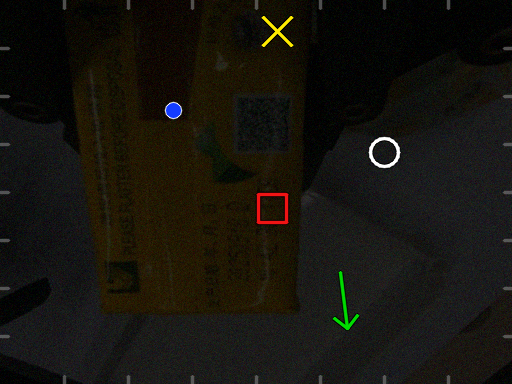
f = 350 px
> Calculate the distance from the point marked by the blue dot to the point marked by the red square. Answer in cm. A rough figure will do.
3 cm
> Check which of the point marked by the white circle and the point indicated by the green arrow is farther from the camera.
the point indicated by the green arrow
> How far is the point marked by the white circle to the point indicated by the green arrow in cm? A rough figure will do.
17 cm
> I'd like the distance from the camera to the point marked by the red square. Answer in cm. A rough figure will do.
8 cm
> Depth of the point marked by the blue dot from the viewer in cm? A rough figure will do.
7 cm
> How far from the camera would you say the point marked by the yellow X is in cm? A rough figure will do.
7 cm
